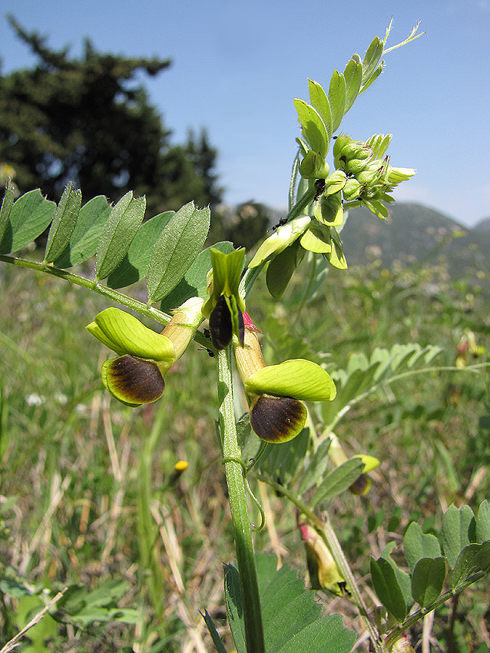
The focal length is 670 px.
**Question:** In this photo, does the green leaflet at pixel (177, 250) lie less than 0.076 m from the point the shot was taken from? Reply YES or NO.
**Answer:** NO

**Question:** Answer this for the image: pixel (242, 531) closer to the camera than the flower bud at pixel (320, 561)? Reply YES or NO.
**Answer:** YES

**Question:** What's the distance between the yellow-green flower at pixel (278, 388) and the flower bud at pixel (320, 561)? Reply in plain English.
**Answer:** Approximately 0.06 m.

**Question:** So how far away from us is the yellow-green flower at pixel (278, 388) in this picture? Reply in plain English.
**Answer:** It's about 0.10 m away.

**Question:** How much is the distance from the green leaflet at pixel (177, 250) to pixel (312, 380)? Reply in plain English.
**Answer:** About 0.04 m.

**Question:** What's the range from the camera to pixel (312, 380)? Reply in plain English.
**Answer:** It's about 0.10 m away.

